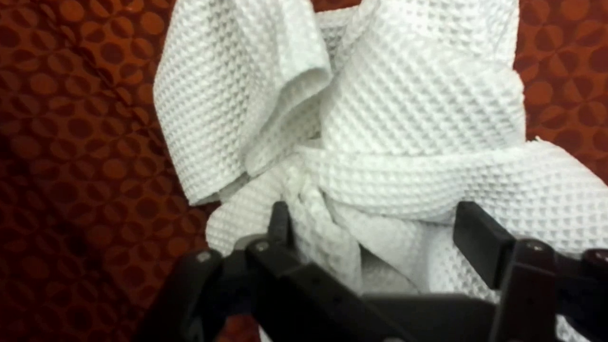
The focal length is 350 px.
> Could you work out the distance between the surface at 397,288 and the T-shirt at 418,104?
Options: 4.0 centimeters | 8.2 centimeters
8.2 centimeters
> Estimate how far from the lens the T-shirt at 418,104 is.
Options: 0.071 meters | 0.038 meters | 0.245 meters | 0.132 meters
0.132 meters
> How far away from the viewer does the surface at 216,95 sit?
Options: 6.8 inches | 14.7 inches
6.8 inches
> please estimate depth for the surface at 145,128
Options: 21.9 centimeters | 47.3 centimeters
21.9 centimeters
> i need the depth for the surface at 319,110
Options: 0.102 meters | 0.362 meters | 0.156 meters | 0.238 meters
0.156 meters
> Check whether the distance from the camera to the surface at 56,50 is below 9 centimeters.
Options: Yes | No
No
